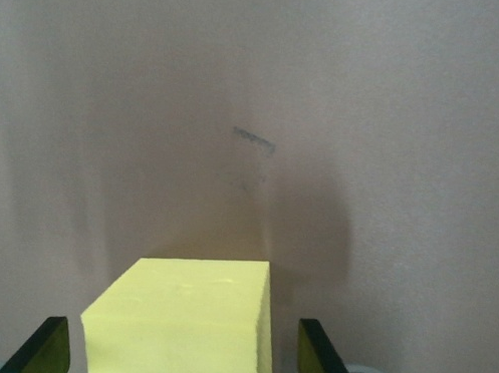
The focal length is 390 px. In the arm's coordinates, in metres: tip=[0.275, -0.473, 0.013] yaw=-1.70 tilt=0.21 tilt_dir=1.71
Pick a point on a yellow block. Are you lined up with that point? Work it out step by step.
Yellow block: pixel (180, 351)
Going straight down, the gripper lands at: (183, 340)
Error right in the picture ≈ 0.009 m
Error up in the picture ≈ 0.017 m (measured in the arm's xy plane; from this camera angle, the point appears below the landing spot)
Picture right, in the arm's axes = (cos(yaw), sin(yaw)) = (cos(-1.70), sin(-1.70)) = (-0.129, -0.992)
Picture up, in the arm's axes = (-sin(yaw), cos(yaw)) = (0.992, -0.129)
Move = error right · picture right + error up · picture up = 0.009 · (-0.129, -0.992) + 0.017 · (0.992, -0.129) = (0.016, -0.011) m
Goal = tip + move = (0.275, -0.473) + (0.016, -0.011) = (0.291, -0.484) m
Distance to move = √(0.016² + (-0.011)²) = 0.019 m
Lined up (within 0.02 m)? 0.019 < 0.02, so yes
